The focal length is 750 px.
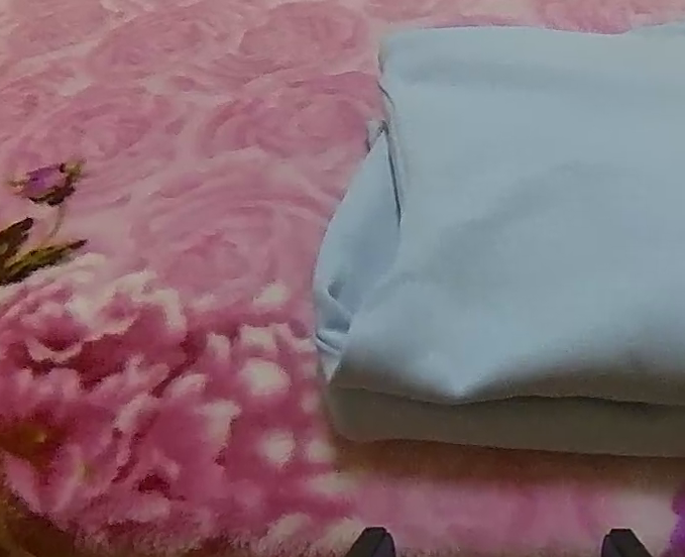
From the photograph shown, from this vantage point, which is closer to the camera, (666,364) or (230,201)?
(666,364)

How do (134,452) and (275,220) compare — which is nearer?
(134,452)

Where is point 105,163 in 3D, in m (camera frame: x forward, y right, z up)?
(0.421, -0.141, 0.069)

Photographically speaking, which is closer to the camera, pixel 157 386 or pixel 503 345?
pixel 503 345

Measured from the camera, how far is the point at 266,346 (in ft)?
0.985

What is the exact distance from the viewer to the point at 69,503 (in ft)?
0.873

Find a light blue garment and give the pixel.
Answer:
(603, 245)

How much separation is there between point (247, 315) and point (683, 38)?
0.261m

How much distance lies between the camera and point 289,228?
352 millimetres

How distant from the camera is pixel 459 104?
31.6 cm

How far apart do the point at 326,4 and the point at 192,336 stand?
32.6 centimetres

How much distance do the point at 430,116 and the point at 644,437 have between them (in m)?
0.163

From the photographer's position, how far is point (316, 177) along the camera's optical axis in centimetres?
37.9

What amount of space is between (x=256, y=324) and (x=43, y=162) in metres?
0.216

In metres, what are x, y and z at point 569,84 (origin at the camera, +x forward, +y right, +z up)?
(0.316, 0.099, 0.090)

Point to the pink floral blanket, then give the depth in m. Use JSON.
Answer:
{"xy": [160, 53], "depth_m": 0.518}

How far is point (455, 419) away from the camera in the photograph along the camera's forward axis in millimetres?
241

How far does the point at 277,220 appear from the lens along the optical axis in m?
0.358

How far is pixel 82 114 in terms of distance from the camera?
471 millimetres
